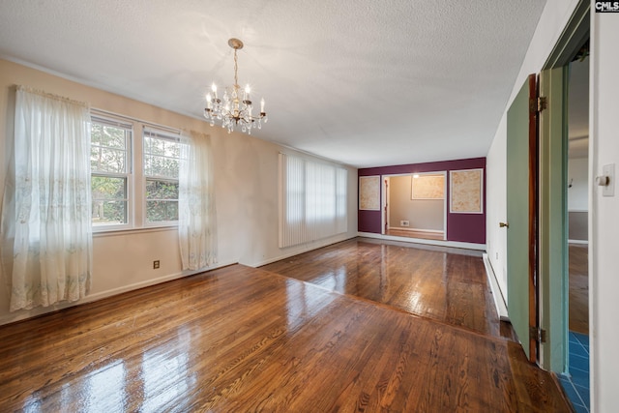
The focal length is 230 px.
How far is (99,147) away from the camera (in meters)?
2.63

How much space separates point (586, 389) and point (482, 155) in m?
5.59

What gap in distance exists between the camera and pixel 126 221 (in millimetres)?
2844

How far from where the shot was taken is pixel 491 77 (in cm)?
220

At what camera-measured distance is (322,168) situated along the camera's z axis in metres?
6.20

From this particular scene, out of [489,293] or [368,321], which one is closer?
[368,321]

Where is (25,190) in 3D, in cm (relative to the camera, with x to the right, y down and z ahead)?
(-261, -15, 209)

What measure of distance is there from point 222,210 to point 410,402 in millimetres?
3369

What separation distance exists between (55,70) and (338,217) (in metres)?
6.03

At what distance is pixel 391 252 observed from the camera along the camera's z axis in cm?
555

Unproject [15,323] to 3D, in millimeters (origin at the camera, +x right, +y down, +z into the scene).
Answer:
(-2683, 1070, 2076)

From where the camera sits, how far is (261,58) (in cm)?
195

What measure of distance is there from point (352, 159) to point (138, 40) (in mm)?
5202

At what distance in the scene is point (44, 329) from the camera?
6.57ft

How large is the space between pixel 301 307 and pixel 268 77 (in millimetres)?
2375

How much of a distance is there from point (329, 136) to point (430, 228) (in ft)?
19.6

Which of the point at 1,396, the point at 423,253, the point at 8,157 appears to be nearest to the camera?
the point at 1,396

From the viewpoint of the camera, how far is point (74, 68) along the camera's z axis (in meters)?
2.15

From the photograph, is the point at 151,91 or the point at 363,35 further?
the point at 151,91

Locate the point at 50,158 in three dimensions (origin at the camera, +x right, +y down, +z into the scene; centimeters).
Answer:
(-251, -47, 221)

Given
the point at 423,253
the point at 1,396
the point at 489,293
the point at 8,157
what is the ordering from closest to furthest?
1. the point at 1,396
2. the point at 8,157
3. the point at 489,293
4. the point at 423,253

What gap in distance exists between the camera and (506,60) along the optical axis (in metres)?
1.94

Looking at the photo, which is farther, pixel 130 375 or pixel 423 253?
pixel 423 253
